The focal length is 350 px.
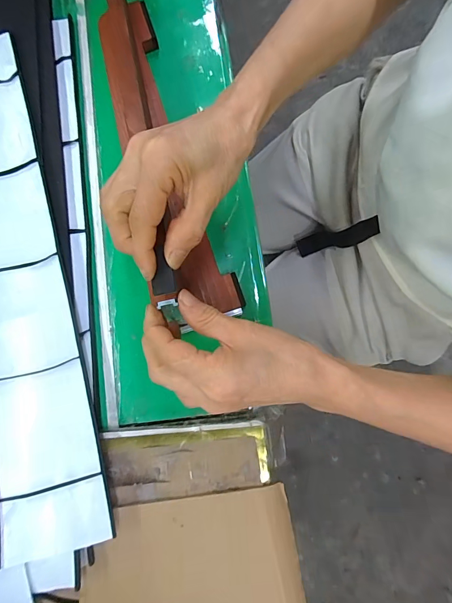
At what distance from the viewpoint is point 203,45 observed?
1.198ft

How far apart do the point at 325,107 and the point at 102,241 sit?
12.31 inches

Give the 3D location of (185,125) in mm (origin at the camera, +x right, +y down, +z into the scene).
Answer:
(-25, -106, 207)

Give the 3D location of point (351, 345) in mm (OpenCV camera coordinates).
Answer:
(159, 56, 466)

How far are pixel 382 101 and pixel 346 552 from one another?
1005 millimetres

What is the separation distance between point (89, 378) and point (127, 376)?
3.4 cm

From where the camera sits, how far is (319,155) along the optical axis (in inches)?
16.94

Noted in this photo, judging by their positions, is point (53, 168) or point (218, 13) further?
point (218, 13)

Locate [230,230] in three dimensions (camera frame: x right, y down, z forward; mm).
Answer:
(3, -68, 336)

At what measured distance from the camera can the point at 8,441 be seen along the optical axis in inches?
11.35

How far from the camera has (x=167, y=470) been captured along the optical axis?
0.307 meters

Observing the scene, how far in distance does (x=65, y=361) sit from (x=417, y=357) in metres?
0.396

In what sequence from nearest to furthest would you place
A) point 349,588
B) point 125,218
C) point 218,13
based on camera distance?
point 125,218 < point 218,13 < point 349,588

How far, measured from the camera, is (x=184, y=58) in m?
0.367

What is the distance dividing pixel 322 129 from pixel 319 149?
24 millimetres

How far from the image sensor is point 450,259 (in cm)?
23.7

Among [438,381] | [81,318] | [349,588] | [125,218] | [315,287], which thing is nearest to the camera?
[125,218]

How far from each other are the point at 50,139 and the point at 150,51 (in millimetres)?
144

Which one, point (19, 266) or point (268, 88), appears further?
point (19, 266)

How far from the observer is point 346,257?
1.495ft

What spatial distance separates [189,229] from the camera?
0.216m

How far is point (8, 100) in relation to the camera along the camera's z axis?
0.334m

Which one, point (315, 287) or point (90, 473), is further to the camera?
point (315, 287)
